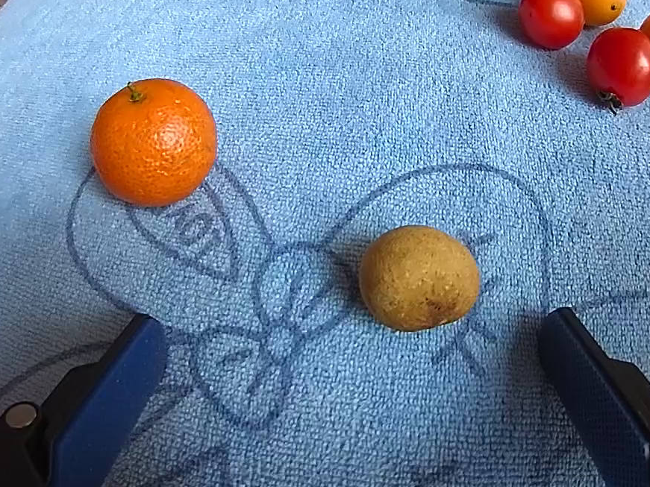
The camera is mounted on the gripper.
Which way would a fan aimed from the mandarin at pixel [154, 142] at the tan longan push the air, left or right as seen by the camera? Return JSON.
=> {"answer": "right"}
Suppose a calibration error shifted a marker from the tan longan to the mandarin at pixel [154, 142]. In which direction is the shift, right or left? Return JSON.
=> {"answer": "left"}
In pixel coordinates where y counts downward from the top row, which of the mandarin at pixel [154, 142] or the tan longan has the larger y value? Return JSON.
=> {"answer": "the tan longan"}
